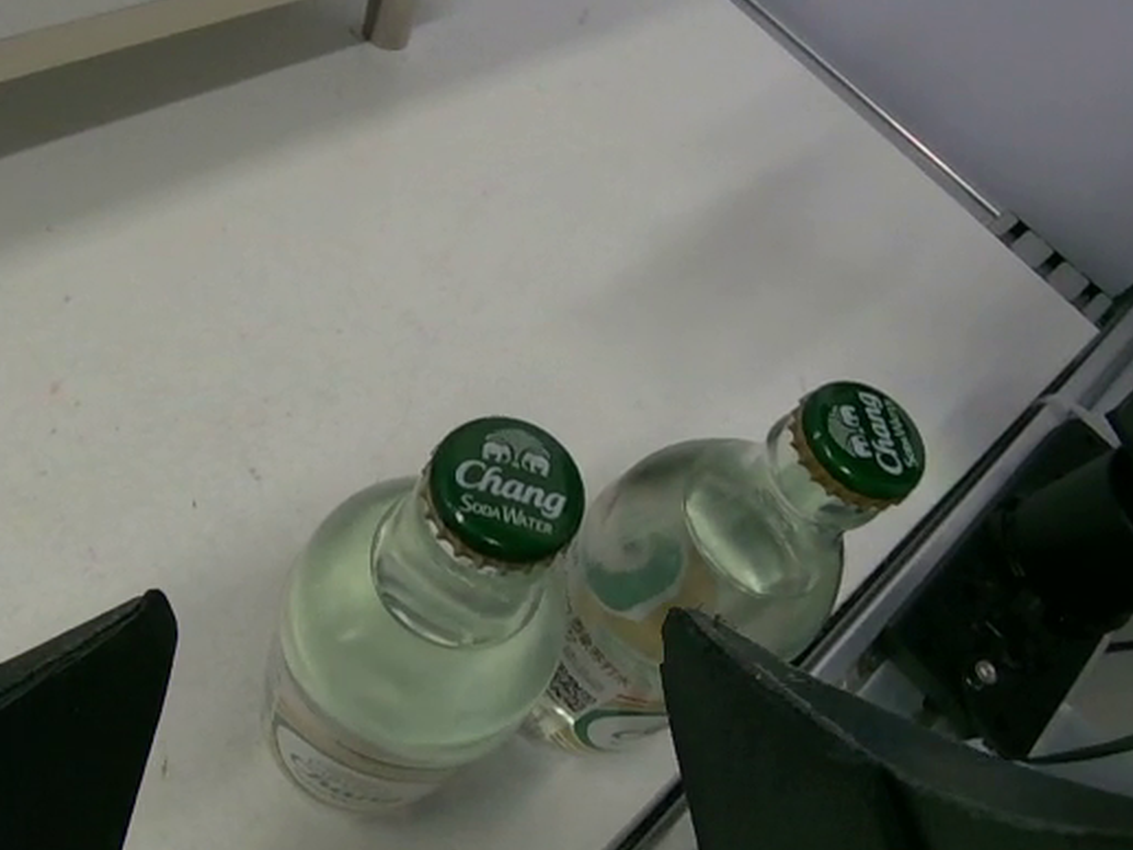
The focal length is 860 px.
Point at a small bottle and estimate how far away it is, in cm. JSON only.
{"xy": [419, 640], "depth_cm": 17.0}
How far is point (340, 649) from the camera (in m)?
0.181
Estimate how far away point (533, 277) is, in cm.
39.8
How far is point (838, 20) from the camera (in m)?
0.593
